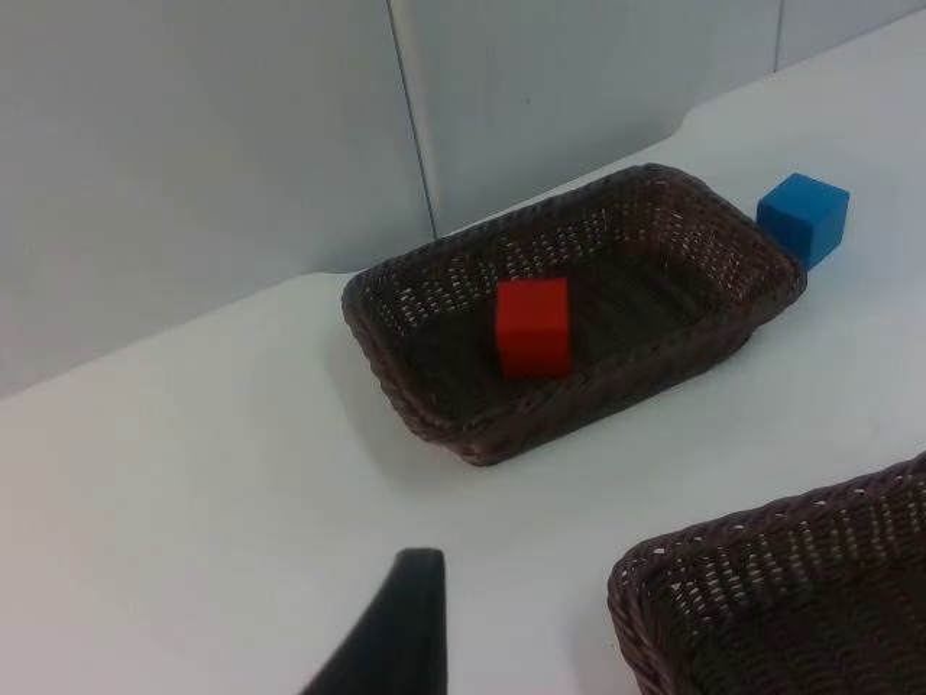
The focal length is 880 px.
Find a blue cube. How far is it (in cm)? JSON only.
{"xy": [806, 217], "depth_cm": 67.3}
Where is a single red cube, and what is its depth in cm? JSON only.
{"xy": [534, 327], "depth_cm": 59.8}
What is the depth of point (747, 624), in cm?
49.0
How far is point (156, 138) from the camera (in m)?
0.656
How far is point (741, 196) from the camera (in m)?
0.783
